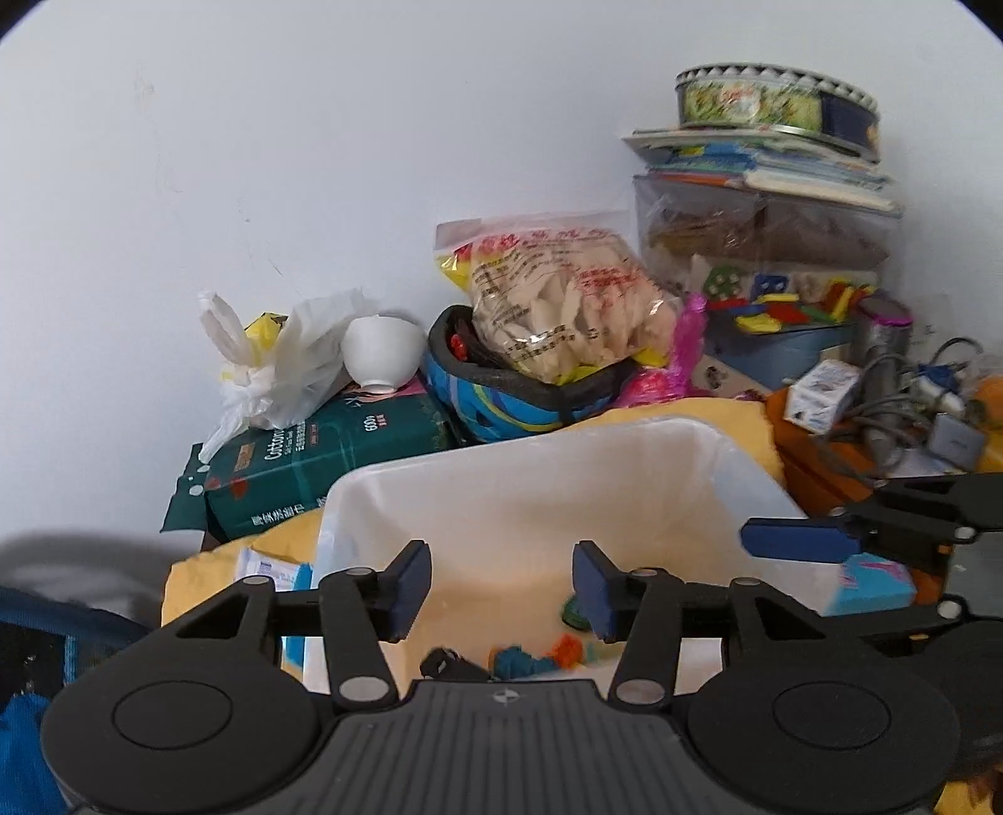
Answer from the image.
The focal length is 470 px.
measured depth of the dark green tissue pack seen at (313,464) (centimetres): 41
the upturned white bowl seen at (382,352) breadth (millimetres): 89
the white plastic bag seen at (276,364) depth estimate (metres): 0.39
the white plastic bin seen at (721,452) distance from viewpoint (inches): 12
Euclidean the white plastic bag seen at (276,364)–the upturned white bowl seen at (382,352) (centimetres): 12
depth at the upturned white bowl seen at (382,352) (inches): 18
